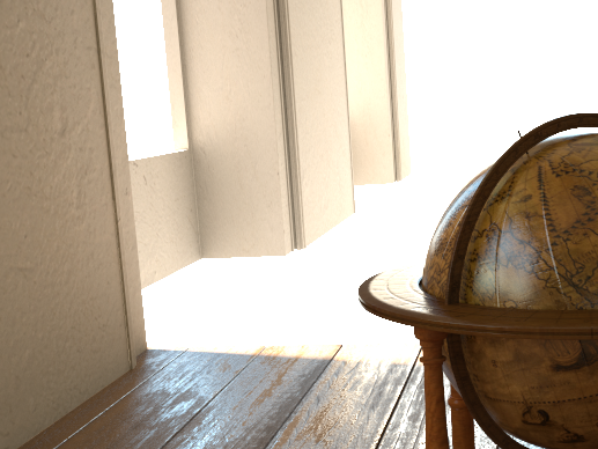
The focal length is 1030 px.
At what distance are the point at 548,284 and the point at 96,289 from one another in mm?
3718

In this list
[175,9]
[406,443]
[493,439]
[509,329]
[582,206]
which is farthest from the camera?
[175,9]

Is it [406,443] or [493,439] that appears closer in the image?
[493,439]

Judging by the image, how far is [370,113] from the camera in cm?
1796

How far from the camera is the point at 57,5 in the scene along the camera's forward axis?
5508 millimetres

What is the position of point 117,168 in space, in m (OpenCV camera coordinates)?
(-1.13, -0.35, 6.40)

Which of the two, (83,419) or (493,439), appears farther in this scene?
(83,419)

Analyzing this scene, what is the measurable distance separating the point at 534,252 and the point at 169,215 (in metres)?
7.47

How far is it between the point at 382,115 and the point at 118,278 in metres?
12.3

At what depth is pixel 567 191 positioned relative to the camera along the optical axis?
261 centimetres

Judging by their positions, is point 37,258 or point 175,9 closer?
point 37,258

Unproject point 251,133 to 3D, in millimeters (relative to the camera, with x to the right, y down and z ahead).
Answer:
(-478, -910, 10347)

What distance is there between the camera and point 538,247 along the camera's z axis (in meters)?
2.57

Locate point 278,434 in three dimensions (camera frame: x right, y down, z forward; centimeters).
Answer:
(-10, 99, 478)

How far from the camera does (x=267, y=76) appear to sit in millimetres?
10236

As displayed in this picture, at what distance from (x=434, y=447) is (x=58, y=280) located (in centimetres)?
314

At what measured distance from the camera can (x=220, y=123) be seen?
410 inches

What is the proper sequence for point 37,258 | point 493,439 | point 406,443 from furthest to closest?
1. point 37,258
2. point 406,443
3. point 493,439

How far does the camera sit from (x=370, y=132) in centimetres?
1801

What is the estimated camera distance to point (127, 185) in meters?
6.55

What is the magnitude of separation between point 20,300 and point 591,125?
10.0 ft

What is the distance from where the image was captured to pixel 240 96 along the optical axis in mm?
10326

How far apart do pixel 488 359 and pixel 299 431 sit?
90.4 inches
